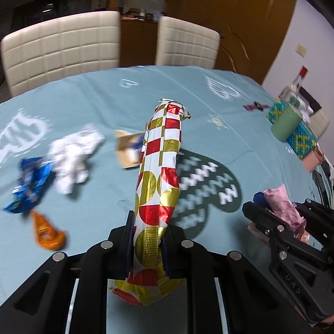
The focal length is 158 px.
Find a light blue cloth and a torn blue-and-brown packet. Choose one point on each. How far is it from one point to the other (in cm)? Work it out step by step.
Light blue cloth: pixel (236, 144), depth ≈ 28.0 cm
Torn blue-and-brown packet: pixel (129, 149), depth ≈ 22.3 cm
Difference across the image ≈ 21.1 cm
Depth difference = 28.0 − 22.3 = 5.7 cm
Distance = √(difference across the image² + depth difference²) = √(21.1² + 5.7²) = 21.9 cm
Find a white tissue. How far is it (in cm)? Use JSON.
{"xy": [74, 157], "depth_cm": 17.3}
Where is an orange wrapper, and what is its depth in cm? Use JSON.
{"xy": [48, 231], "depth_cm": 14.2}
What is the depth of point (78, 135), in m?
0.21
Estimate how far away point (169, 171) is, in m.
0.10
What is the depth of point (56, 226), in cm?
15.5
